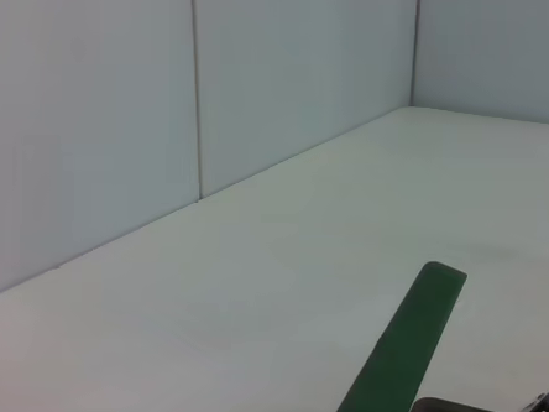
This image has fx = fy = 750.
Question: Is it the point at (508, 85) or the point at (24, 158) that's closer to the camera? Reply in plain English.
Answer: the point at (24, 158)

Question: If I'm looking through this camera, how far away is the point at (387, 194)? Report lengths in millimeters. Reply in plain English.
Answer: That's 592 millimeters.

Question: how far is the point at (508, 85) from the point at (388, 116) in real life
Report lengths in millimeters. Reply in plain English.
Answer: That's roughly 133 millimeters.

